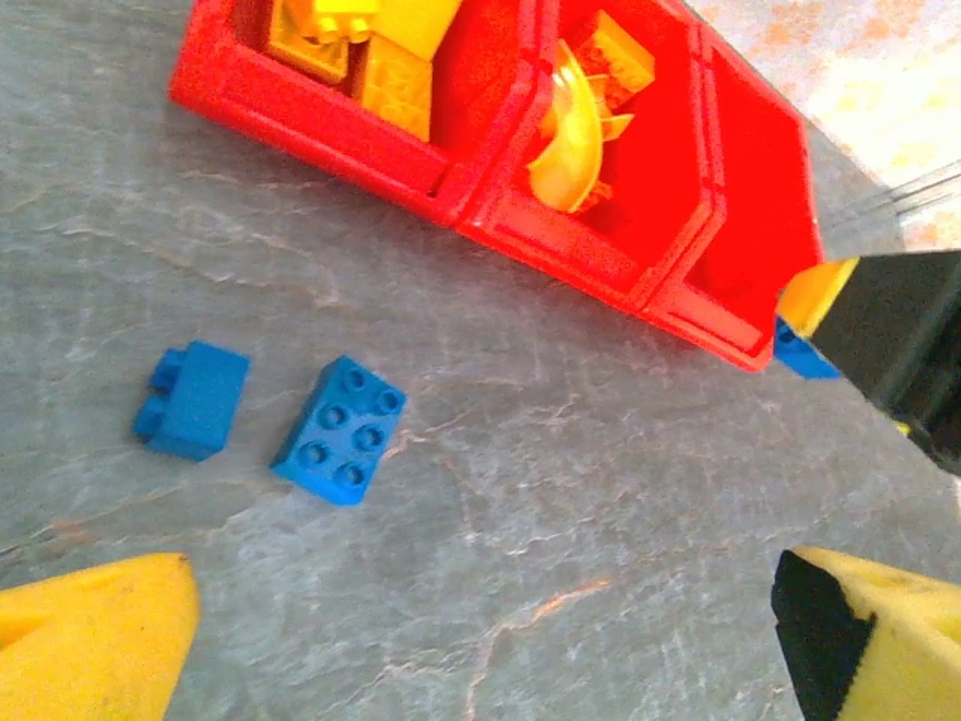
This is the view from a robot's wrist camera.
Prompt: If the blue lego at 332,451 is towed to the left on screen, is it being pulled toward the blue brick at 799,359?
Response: no

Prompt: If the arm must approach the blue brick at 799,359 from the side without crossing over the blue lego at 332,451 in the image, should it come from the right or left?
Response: right

